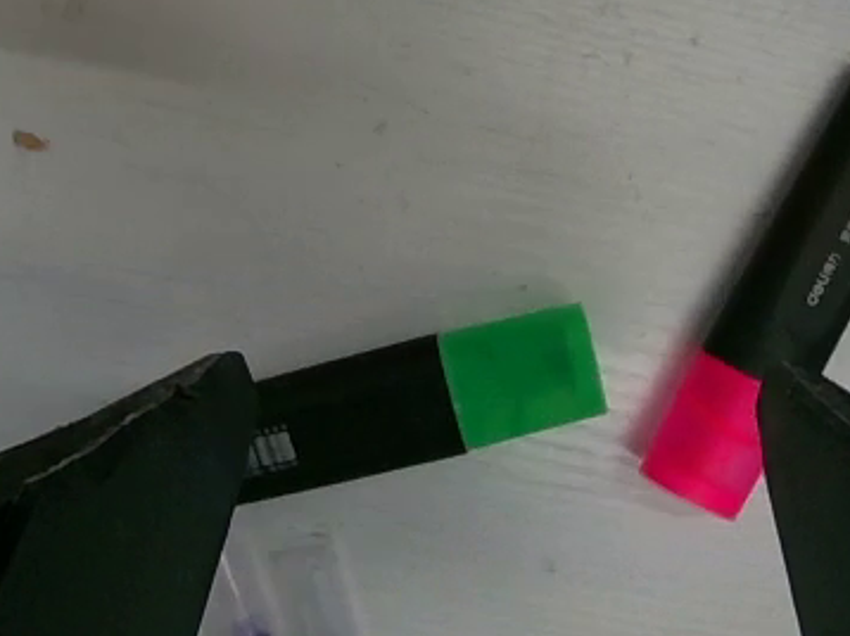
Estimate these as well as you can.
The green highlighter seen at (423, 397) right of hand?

No

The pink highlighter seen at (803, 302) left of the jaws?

No

